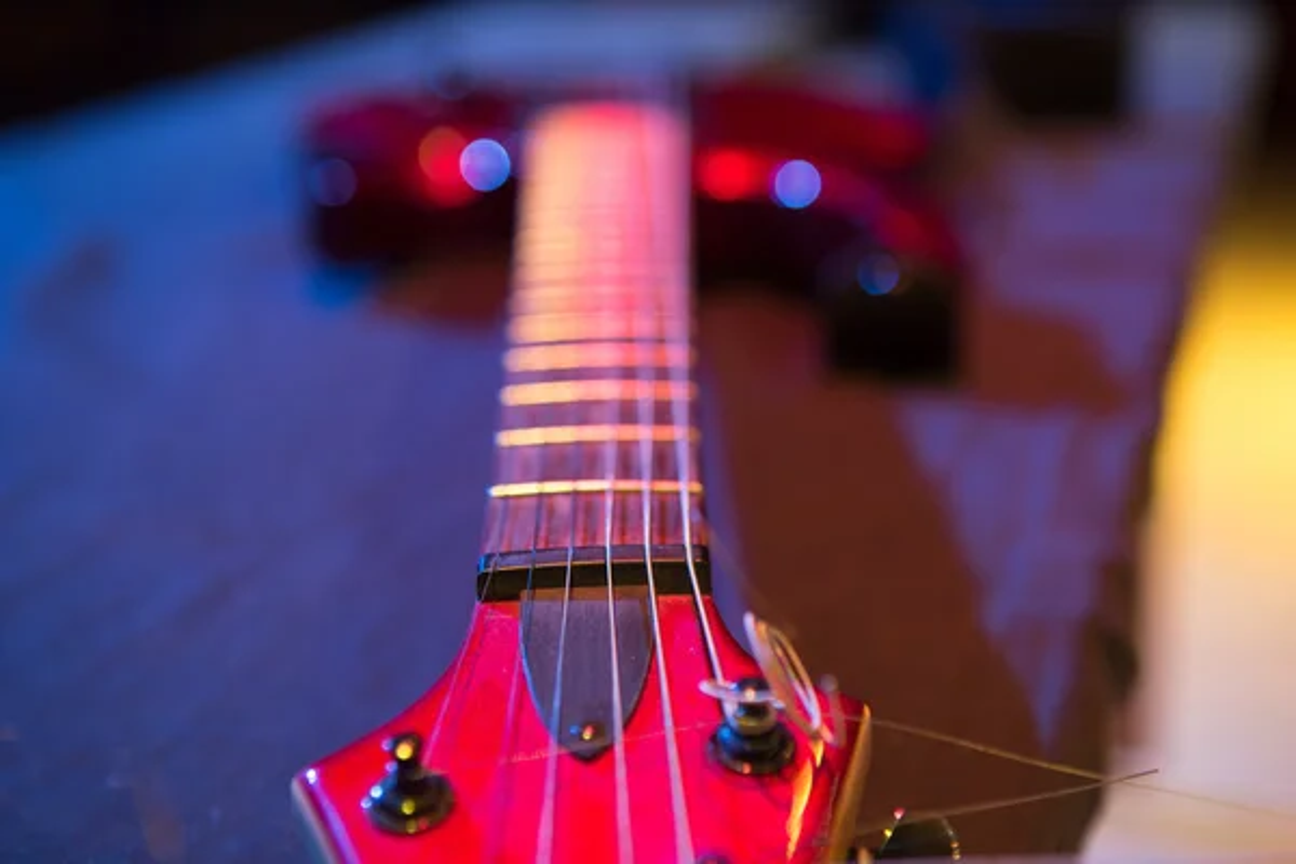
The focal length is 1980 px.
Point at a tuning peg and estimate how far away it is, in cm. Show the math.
Location: (752, 731)
Edge pixels: (744, 679), (759, 774)
Size in the image = sqrt((759 - 744)^2 + (774 - 679)^2) = 96 px
True size: about 1.7 cm
Distance = focal length * true size / size in the image = 1980 * 1.7 / 96 = 35.1 cm
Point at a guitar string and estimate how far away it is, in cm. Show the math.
Location: (687, 441)
Edge pixels: (675, 87), (718, 679)
Size in the image = sqrt((718 - 675)^2 + (679 - 87)^2) = 594 px
True size: about 13.5 cm
Distance = focal length * true size / size in the image = 1980 * 13.5 / 594 = 45.0 cm
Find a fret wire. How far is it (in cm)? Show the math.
Location: (590, 487)
Edge pixels: (487, 491), (700, 484)
Size in the image = sqrt((700 - 487)^2 + (491 - 484)^2) = 213 px
True size: about 4.5 cm
Distance = focal length * true size / size in the image = 1980 * 4.5 / 213 = 41.8 cm
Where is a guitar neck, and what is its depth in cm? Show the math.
Location: (599, 348)
Edge pixels: (590, 560), (612, 102)
Size in the image = sqrt((612 - 590)^2 + (560 - 102)^2) = 459 px
True size: about 11.2 cm
Distance = focal length * true size / size in the image = 1980 * 11.2 / 459 = 48.3 cm
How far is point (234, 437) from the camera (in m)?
0.55
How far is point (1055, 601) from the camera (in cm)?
47.5
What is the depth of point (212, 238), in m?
0.68
